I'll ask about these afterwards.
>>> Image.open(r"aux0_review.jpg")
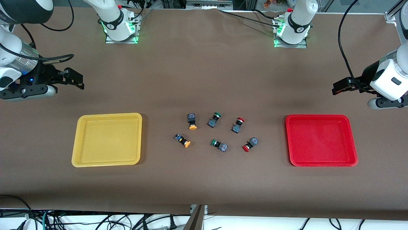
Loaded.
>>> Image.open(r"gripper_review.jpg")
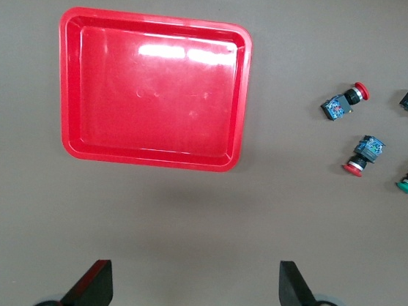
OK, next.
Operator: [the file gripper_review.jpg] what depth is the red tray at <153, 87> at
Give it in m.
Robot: Roughly 0.537 metres.
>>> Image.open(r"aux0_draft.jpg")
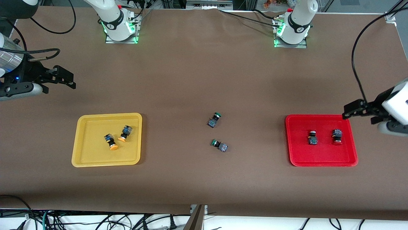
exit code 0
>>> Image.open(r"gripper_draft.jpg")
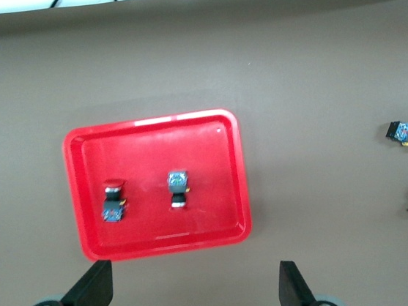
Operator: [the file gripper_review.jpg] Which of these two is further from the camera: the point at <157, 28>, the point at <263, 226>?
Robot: The point at <263, 226>.
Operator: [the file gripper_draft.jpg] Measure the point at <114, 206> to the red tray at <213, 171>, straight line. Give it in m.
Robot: Roughly 0.199 metres.
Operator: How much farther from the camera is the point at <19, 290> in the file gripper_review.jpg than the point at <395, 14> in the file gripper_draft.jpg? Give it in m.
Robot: 0.083 metres.
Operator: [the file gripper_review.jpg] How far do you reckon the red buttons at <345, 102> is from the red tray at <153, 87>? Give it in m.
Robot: Roughly 0.354 metres.
